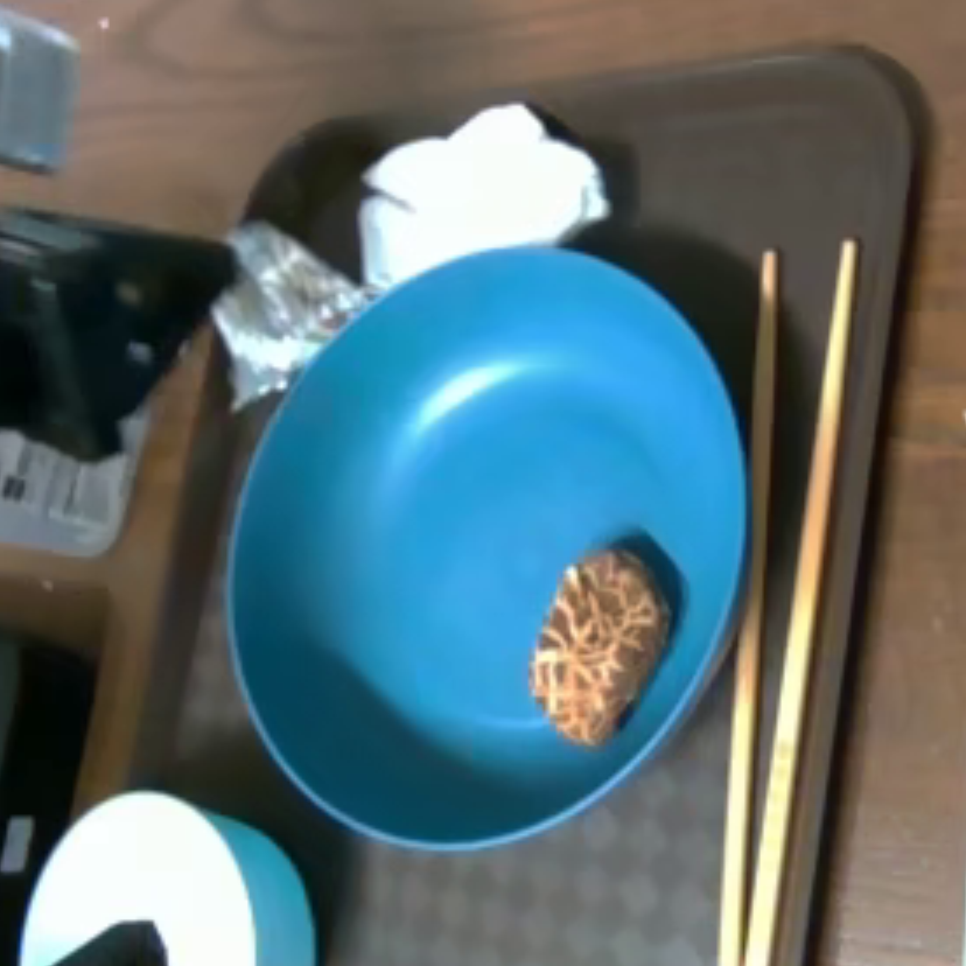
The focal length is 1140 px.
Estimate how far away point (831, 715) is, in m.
0.354
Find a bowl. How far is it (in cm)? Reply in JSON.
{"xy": [505, 435], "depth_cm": 43.0}
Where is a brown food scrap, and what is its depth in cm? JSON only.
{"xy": [596, 652], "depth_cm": 36.9}
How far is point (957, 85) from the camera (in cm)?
38.3
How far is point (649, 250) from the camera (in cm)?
42.2
